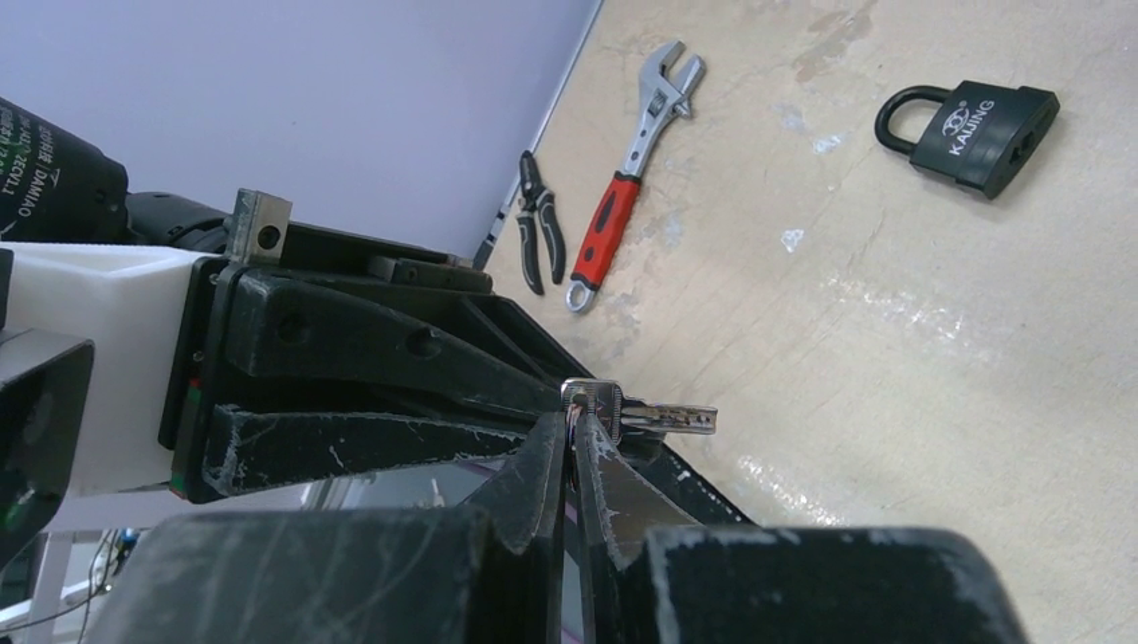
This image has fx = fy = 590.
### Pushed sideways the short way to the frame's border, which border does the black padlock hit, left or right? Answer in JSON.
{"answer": "right"}

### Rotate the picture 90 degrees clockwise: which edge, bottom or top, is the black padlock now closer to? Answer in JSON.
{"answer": "bottom"}

